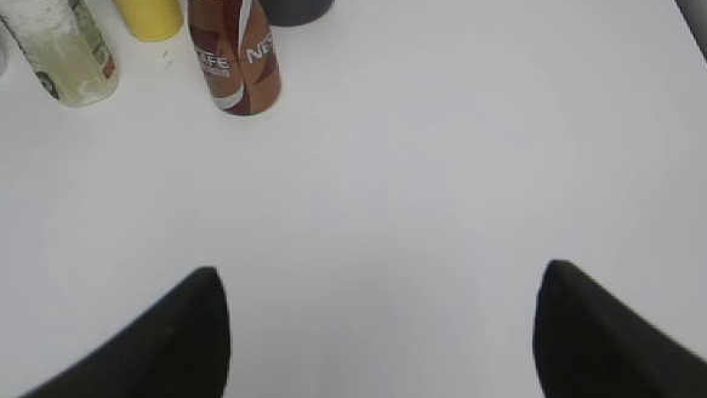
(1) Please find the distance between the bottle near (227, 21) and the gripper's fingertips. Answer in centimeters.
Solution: 32.7 centimetres from the fingertips.
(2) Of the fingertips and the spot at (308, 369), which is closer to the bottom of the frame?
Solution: The spot at (308, 369) is nearer the bottom of the frame than the fingertips.
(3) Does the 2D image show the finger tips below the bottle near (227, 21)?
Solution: Yes.
